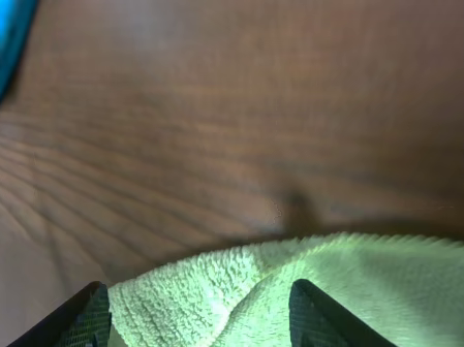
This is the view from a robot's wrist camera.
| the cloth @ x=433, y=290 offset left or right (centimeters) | right 7.1 |
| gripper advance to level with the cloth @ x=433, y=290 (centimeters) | 0.5 |
